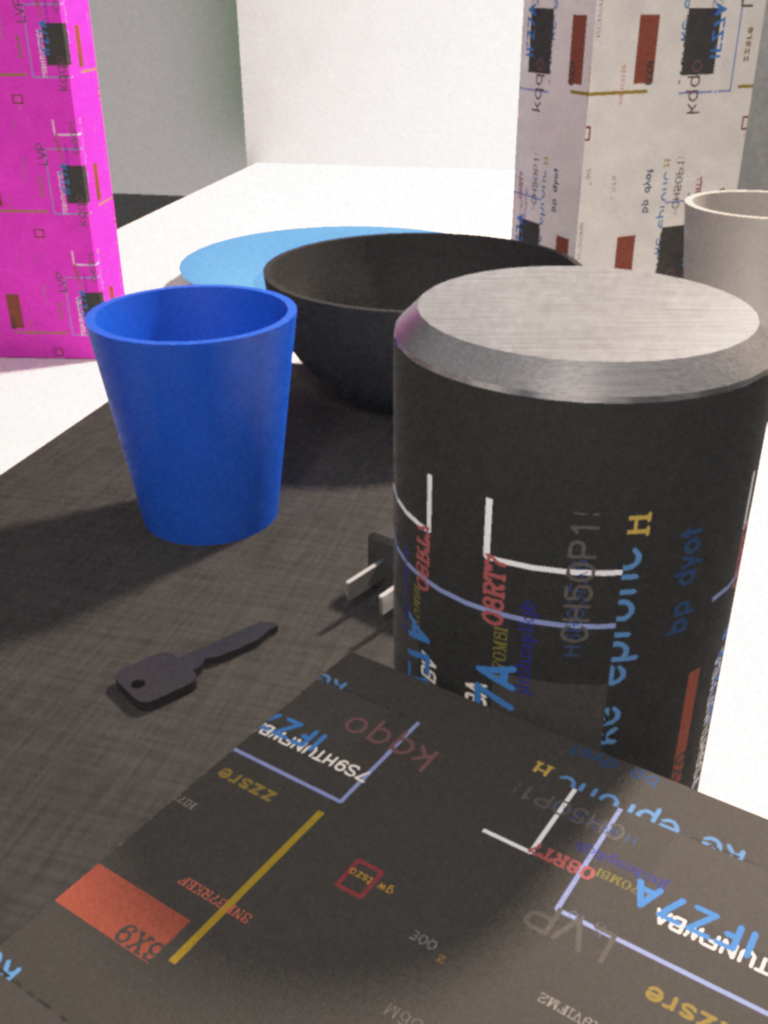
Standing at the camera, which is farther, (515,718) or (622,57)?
(622,57)

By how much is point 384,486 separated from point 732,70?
0.282 meters

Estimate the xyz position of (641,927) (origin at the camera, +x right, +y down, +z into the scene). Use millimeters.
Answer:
(35, 56, 134)

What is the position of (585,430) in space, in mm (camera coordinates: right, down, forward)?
(30, -12, 149)

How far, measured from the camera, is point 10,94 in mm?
466

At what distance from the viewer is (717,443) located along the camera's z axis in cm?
15.4

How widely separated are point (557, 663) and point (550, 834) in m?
0.030

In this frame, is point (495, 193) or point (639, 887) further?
point (495, 193)

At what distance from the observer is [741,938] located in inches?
5.22

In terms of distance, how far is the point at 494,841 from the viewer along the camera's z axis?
0.148 m

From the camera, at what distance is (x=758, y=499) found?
37.9cm

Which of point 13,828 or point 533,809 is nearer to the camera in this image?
point 533,809

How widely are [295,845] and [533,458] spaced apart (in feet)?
0.223

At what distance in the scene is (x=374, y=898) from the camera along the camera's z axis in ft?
0.455

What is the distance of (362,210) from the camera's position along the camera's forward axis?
876 mm

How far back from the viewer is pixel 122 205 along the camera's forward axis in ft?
15.343

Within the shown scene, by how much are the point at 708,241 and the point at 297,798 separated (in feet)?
1.164
